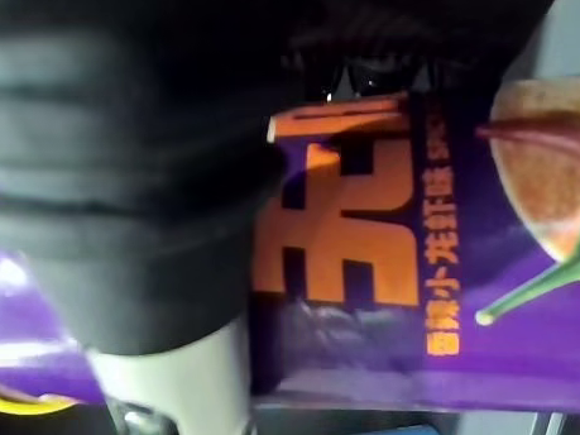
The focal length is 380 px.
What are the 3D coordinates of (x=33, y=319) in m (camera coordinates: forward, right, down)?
(0.085, -0.056, 0.022)

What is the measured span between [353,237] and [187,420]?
48 mm

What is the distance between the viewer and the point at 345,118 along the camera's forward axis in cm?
8.5

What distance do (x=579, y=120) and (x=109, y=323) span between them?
0.304ft

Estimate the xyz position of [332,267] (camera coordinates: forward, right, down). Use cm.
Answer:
(7.6, 0.9, 1.0)

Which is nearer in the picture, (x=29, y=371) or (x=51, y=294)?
(x=51, y=294)

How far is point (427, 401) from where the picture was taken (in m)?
0.075

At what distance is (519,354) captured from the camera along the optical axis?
2.74 inches

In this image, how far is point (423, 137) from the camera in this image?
3.10 inches

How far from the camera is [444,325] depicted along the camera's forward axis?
0.071 metres

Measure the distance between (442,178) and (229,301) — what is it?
48 millimetres

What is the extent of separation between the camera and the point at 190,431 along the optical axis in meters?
0.073

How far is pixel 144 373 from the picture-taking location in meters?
0.068

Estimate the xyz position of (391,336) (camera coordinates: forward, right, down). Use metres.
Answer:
(0.073, 0.020, 0.024)

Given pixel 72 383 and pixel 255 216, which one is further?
pixel 72 383

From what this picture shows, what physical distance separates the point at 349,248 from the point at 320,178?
0.052ft

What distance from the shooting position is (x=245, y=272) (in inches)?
2.79

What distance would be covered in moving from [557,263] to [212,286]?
63mm

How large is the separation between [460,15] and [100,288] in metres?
0.081

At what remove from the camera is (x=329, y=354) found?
0.246ft
